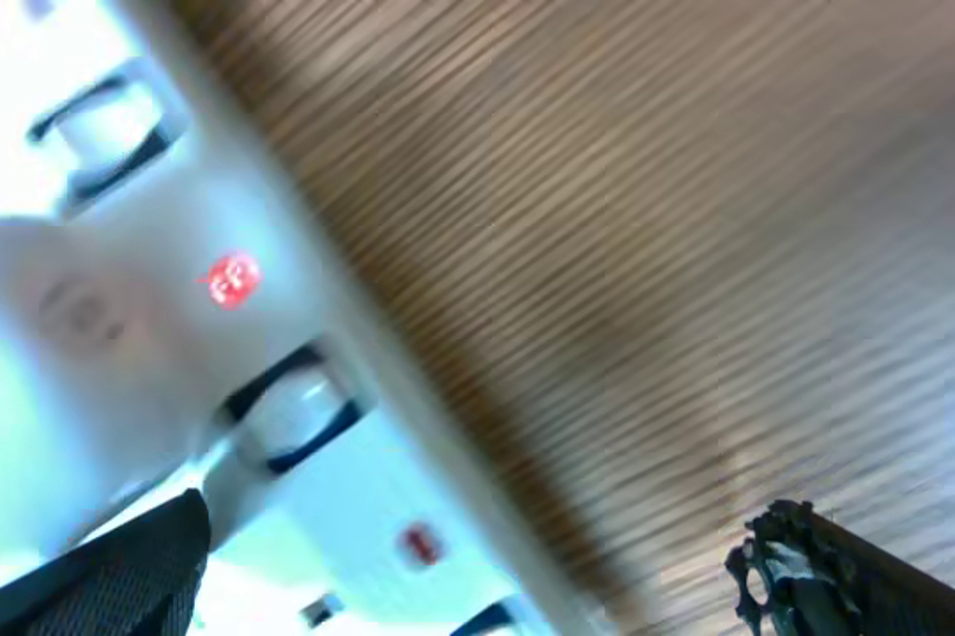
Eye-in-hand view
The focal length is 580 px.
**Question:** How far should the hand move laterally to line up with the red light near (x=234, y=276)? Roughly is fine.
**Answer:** Left 4 centimeters.

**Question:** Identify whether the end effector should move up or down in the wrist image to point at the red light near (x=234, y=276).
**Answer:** Up.

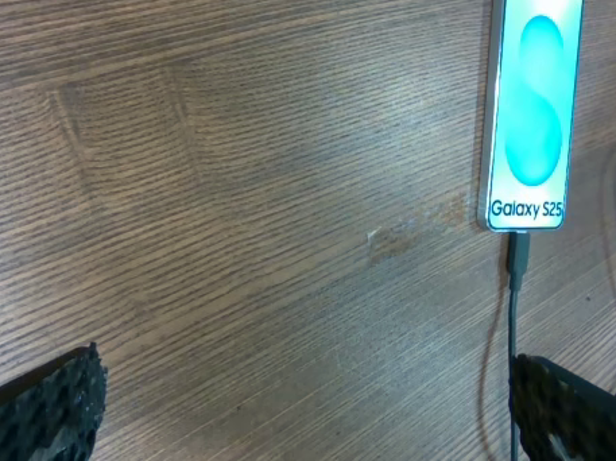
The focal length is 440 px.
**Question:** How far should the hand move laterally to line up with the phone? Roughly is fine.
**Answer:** Right 12 centimeters.

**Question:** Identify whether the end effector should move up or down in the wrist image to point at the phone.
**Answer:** Up.

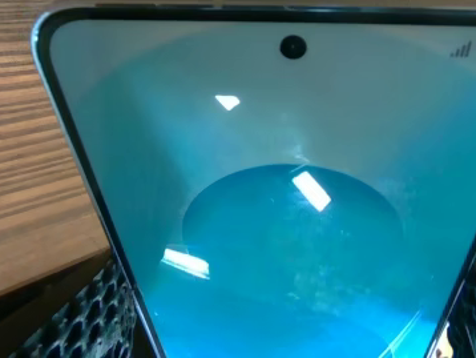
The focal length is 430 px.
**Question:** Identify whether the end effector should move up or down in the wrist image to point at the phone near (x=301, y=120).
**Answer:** Up.

